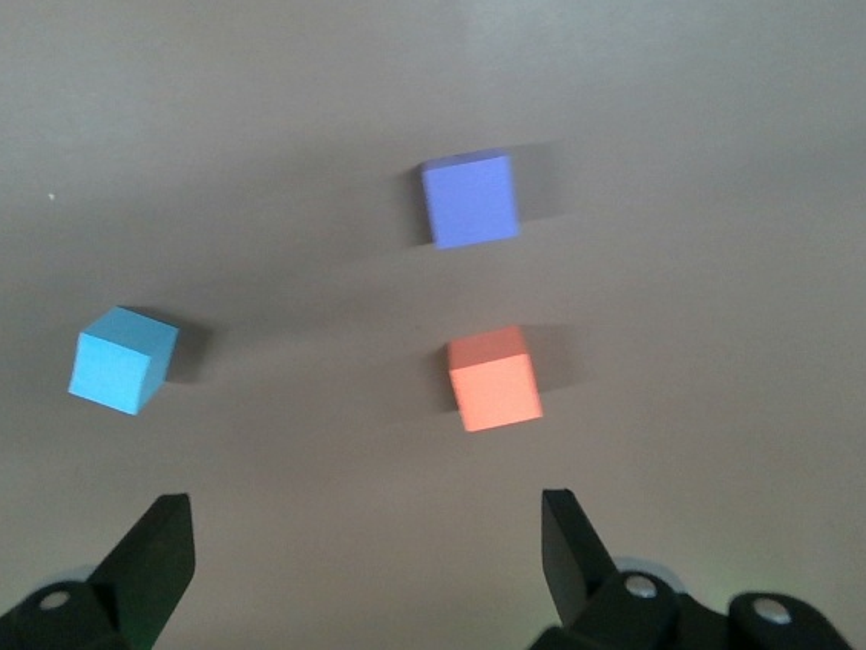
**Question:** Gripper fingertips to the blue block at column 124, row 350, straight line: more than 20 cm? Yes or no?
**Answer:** Yes

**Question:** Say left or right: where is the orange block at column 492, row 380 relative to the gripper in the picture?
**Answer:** right

